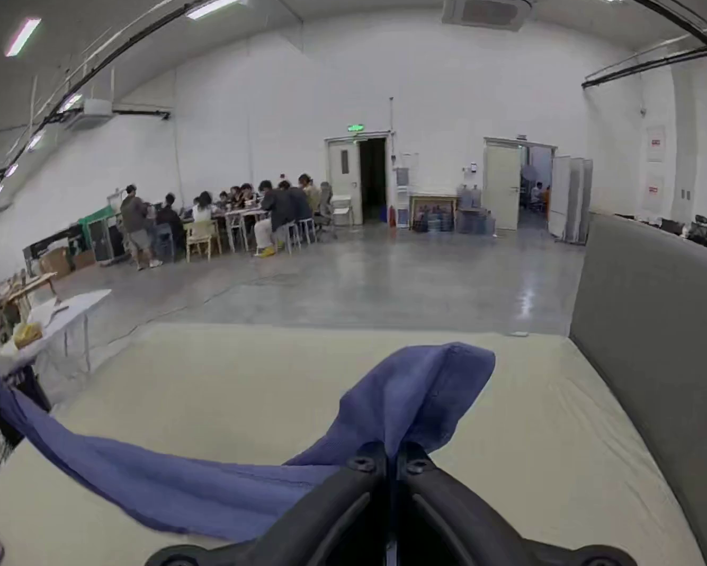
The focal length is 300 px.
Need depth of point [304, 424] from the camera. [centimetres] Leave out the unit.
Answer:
71.2
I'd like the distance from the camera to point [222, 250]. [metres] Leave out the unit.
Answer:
5.561
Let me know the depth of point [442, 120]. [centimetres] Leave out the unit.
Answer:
598.5
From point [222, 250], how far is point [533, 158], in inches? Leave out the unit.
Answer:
289.3
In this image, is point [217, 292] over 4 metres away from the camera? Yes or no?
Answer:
no
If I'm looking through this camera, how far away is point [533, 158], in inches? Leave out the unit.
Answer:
245.5
